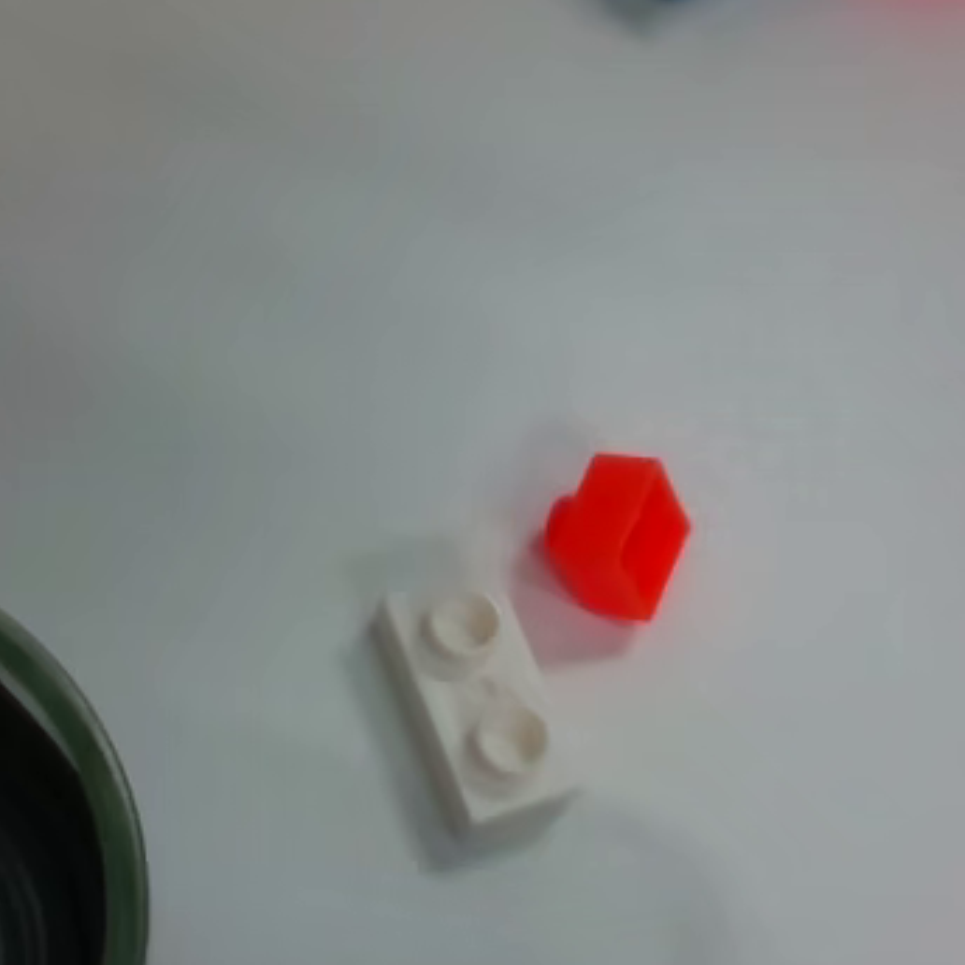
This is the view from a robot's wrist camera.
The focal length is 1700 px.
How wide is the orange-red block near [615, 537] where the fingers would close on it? 18 millimetres, roughly.
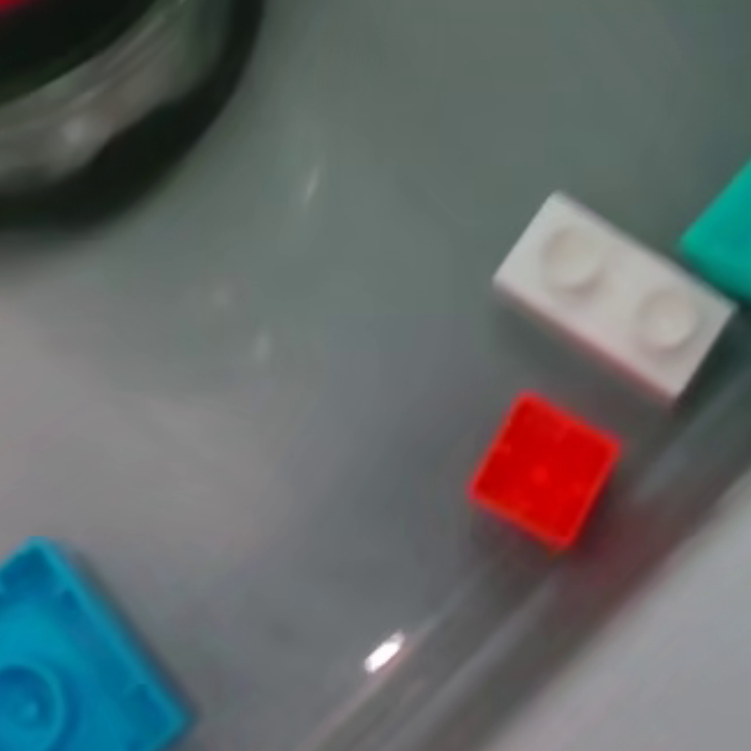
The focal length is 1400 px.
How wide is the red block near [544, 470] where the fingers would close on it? 16 millimetres, roughly.
